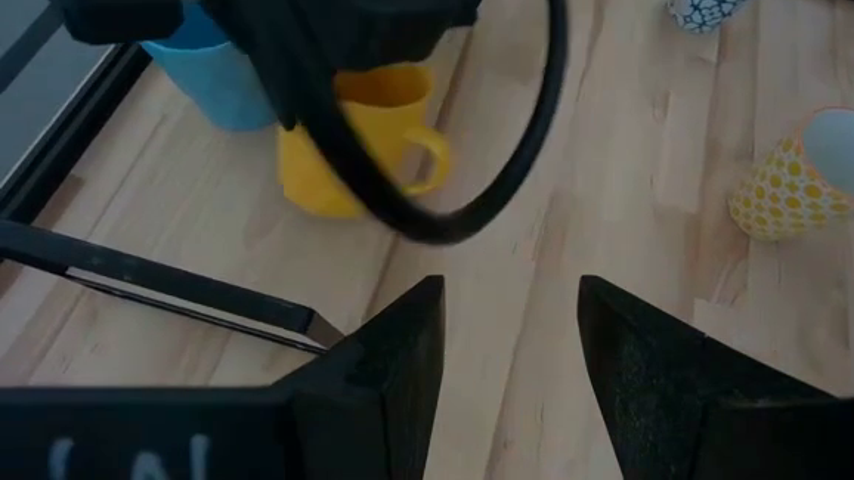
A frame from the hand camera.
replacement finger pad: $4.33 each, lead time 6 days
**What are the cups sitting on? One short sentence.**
The cups are on a light wooden surface.

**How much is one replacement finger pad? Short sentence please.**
One replacement finger pad costs $4.33.

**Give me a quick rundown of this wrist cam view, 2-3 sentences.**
Two dark gripper fingers reach in from the bottom of the frame over a light wooden surface. Several cups are around, some plain and some patterned, at the upper left and along the right side. A black cable loops across the upper middle, partly blocking the view.

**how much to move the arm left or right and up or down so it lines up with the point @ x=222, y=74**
left by 173 millimetres, up by 39 millimetres

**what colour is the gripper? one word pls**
Black

